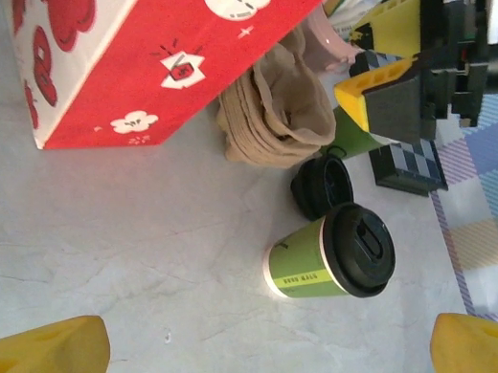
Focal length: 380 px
- Of the two upright gridlines in a rule-of-thirds overlay, which one, right or left, is more distant from the takeout coffee?
- Left
- Would tapping the takeout coffee from the left move it closer to the middle of the image?
- No
